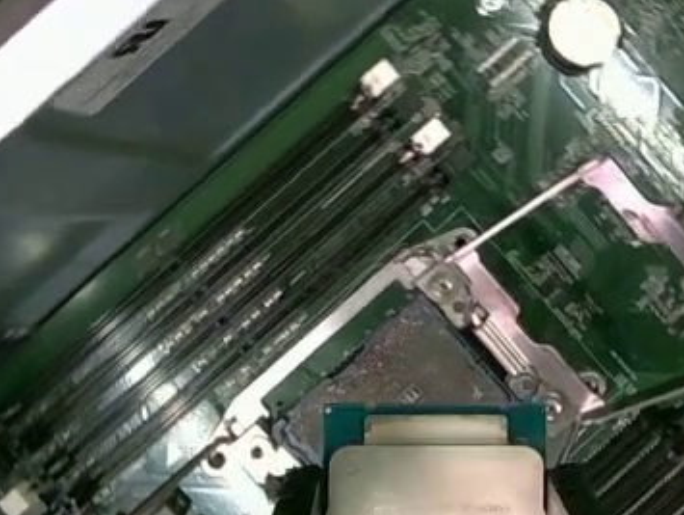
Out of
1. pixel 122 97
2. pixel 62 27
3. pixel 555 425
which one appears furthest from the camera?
pixel 555 425

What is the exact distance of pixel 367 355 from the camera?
8.68 inches

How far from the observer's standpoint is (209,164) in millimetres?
216

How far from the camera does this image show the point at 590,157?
21.7 cm

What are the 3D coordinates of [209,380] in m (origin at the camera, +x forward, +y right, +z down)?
(0.225, -0.038, 0.035)

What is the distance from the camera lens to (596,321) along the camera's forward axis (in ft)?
0.724

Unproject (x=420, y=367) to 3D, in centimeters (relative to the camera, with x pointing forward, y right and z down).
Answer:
(22.0, 2.3, 3.1)

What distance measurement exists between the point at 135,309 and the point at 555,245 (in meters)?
0.122

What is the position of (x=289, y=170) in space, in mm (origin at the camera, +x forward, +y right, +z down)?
(218, -15, -25)

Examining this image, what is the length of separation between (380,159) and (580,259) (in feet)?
0.214

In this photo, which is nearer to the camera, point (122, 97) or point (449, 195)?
point (122, 97)

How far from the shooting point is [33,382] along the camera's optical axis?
22.7 centimetres

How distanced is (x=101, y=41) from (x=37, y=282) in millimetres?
147

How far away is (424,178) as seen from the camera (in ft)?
0.697

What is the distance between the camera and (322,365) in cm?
22.3

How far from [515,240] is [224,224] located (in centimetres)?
8.3

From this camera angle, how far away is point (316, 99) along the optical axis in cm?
21.7

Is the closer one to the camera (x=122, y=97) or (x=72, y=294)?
(x=122, y=97)

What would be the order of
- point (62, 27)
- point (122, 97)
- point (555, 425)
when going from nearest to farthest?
1. point (62, 27)
2. point (122, 97)
3. point (555, 425)

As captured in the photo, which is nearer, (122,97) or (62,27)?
(62,27)

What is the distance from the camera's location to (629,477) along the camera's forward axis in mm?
219

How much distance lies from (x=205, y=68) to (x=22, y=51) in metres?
0.067

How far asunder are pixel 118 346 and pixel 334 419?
93 mm
